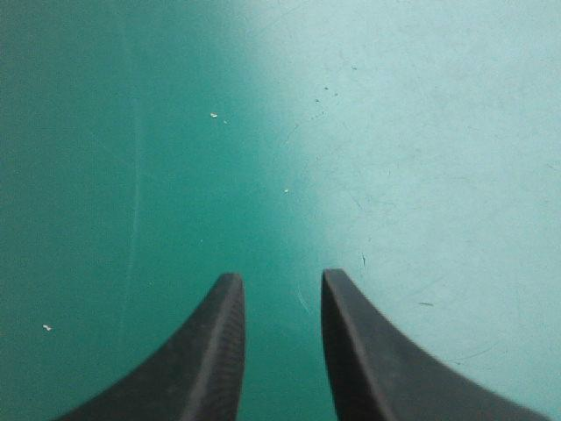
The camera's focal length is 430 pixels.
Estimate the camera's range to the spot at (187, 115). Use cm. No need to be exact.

38 cm

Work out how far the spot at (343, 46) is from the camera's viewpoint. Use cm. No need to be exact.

37 cm

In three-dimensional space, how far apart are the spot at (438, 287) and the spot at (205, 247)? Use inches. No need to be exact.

7 in

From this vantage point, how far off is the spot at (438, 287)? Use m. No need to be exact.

0.30 m

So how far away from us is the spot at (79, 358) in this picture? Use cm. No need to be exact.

33 cm

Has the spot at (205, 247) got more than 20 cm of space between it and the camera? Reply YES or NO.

YES

